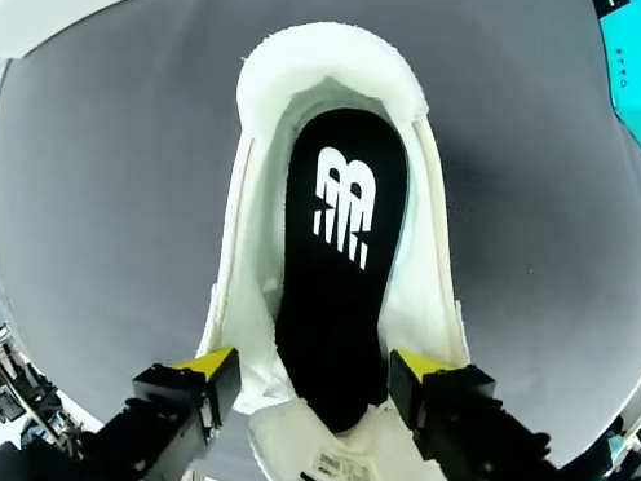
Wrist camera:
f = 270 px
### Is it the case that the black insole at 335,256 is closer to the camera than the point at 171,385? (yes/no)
No

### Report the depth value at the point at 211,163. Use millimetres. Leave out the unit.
169

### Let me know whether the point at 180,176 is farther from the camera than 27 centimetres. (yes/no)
No

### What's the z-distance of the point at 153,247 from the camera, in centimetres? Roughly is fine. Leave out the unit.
19

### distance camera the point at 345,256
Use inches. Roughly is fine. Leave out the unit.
5

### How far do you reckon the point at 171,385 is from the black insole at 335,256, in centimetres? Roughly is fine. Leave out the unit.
10

